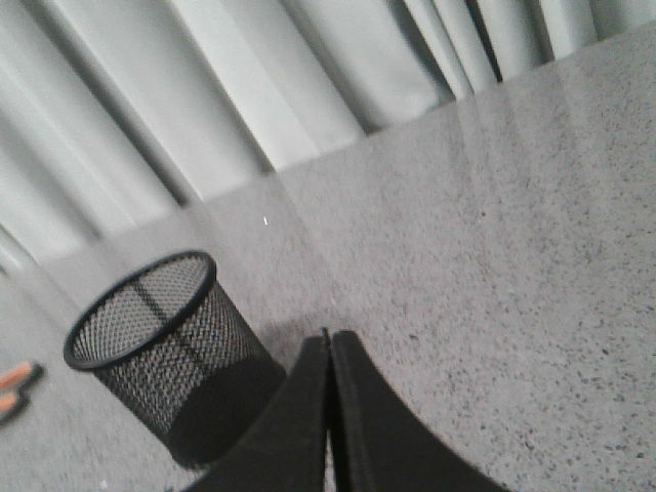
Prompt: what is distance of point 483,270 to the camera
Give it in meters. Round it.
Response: ~0.32 meters

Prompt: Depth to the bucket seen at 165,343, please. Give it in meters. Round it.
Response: ~0.24 meters

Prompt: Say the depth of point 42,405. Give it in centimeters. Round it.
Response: ~43 centimeters

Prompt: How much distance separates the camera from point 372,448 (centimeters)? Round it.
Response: ~7 centimeters

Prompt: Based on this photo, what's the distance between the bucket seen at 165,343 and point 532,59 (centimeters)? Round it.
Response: ~53 centimeters

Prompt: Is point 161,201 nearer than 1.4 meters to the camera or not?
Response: Yes

